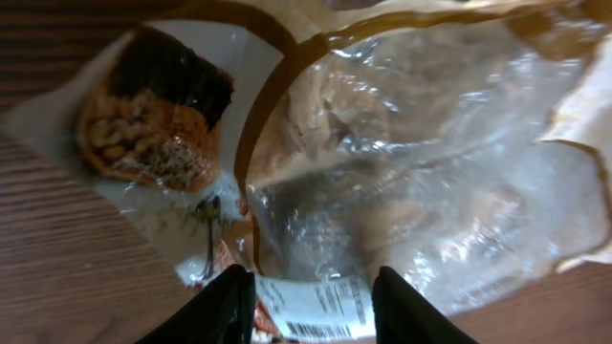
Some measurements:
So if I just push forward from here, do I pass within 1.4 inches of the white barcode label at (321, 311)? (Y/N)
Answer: Y.
